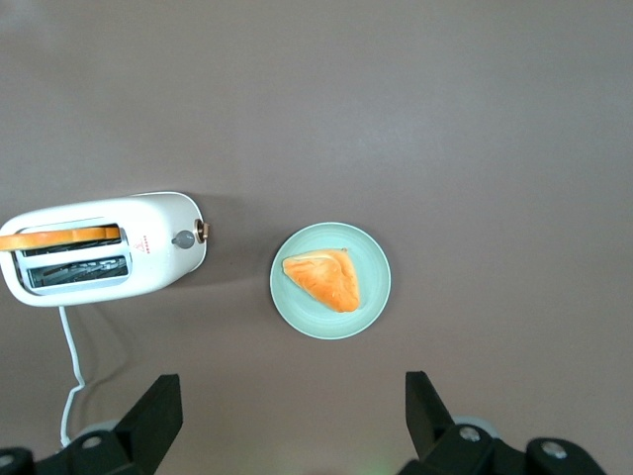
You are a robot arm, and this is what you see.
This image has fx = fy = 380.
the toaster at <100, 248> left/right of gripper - Left
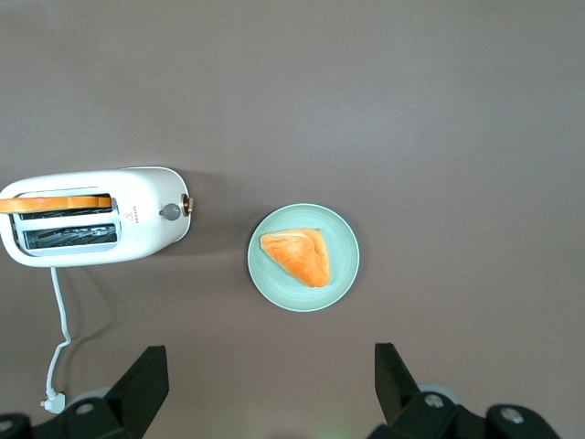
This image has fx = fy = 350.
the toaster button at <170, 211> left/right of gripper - Left
